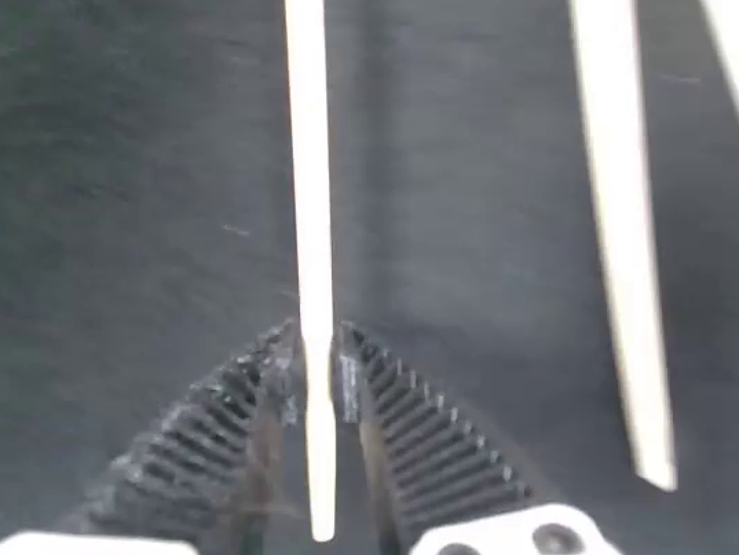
Question: What's the straight distance from the spot at (456, 21) over to the spot at (178, 200)?
[1] 5 cm [2] 7 cm [3] 10 cm [4] 14 cm
Answer: [2]

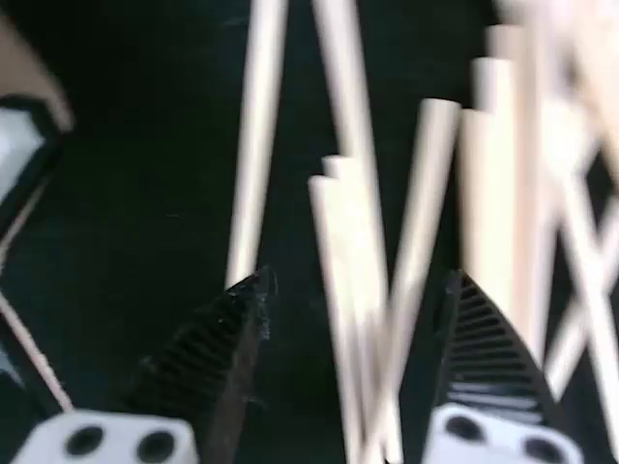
Question: What's the straight distance from the spot at (303, 188) over to the spot at (518, 80)?
[1] 13 cm [2] 7 cm
Answer: [2]

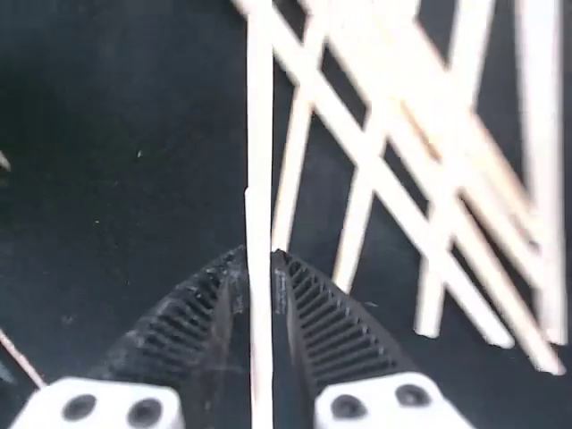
Question: What's the straight distance from the spot at (153, 112) over to the spot at (391, 244)?
[1] 3 cm [2] 5 cm [3] 10 cm [4] 1 cm
Answer: [3]

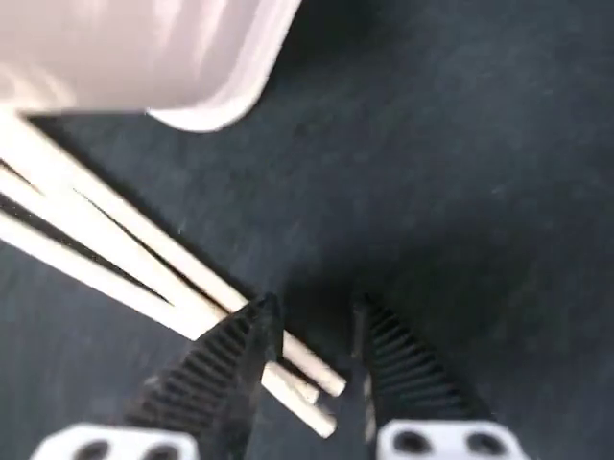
Question: What's the straight distance from the spot at (307, 424) over to the spot at (546, 237)?
[1] 9 cm [2] 4 cm
Answer: [1]

